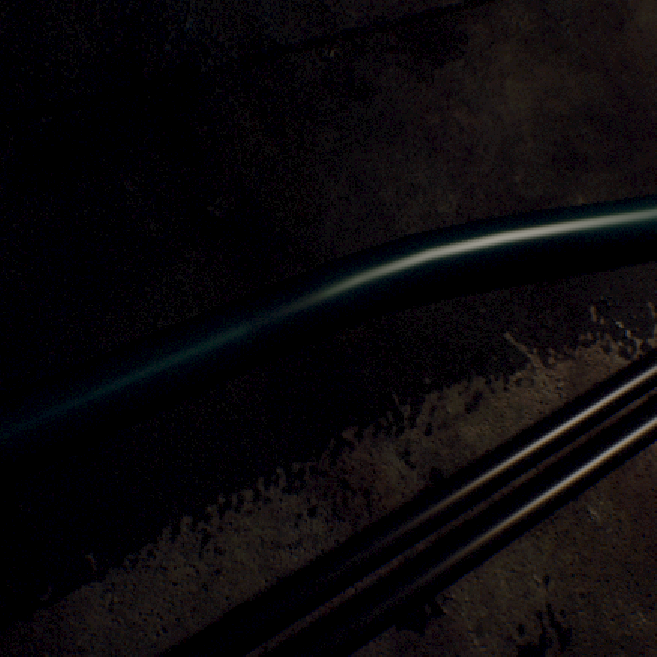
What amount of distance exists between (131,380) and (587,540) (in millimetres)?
1032

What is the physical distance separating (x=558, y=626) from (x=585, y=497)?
274mm

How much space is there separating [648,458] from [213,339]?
1.07 meters

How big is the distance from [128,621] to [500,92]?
1534 mm

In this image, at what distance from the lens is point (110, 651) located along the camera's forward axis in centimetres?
84

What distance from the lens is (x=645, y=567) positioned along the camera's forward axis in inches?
44.3

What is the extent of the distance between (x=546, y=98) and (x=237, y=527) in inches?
55.1

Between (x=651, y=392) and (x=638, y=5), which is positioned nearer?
(x=651, y=392)

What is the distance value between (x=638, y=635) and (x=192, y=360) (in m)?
1.11

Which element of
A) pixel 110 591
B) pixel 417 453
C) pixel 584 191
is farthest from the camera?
pixel 584 191

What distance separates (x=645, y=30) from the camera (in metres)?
1.56

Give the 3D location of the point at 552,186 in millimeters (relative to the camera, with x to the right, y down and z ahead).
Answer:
(613, -393, 1335)

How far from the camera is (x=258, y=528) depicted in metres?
0.95

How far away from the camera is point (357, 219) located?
116 cm

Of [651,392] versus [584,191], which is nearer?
[651,392]

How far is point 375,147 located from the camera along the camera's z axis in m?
1.20

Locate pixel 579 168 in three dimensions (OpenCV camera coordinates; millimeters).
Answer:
(707, -455, 1375)

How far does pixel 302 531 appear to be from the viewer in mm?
969

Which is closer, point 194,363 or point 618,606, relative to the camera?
point 194,363

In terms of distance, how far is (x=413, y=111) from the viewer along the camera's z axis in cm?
125

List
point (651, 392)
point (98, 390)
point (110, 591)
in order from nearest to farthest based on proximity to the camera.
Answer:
point (98, 390)
point (110, 591)
point (651, 392)

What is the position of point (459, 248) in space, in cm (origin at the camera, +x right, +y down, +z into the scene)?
(28, -18, 105)

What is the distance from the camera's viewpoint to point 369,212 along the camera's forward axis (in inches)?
46.0
